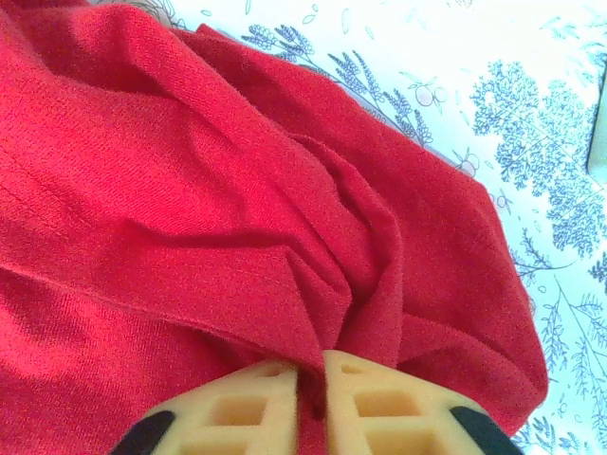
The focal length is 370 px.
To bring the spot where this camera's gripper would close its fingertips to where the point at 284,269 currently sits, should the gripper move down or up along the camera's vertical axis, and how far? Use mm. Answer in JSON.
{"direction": "up", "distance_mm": 23}

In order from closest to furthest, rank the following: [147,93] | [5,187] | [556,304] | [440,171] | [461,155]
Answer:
[5,187], [147,93], [440,171], [461,155], [556,304]

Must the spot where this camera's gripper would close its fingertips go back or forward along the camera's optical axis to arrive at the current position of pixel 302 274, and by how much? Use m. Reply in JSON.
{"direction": "forward", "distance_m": 0.023}

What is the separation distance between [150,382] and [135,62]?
9.7 centimetres

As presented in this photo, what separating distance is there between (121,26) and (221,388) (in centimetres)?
11.1

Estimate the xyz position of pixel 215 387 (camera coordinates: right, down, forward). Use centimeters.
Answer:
(-1.8, 3.1, 7.2)

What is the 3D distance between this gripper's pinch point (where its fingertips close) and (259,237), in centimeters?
4.3

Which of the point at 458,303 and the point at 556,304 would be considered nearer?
the point at 458,303

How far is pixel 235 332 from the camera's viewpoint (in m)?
0.090

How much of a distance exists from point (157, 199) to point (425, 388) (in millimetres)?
84

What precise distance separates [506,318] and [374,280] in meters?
0.081

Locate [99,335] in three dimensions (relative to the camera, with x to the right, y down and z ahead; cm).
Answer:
(-6.0, 3.1, 10.6)

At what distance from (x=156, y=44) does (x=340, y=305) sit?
0.101m

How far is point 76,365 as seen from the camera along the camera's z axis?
0.346 feet

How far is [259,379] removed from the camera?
7.5cm

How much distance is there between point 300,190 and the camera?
0.121 metres

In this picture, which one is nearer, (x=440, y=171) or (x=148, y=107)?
(x=148, y=107)

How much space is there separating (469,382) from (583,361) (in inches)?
5.54

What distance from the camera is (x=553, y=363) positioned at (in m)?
0.230

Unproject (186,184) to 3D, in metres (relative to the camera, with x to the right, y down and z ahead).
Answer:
(-0.035, -0.013, 0.109)

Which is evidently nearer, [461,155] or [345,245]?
[345,245]

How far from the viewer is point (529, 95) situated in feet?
0.733

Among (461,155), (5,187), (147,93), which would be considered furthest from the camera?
(461,155)

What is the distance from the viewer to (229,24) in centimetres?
16.0

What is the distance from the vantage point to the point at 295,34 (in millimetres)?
170

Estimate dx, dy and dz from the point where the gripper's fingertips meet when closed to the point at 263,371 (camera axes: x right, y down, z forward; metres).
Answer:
(-0.010, -0.005, -0.014)

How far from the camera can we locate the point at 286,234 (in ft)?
0.394
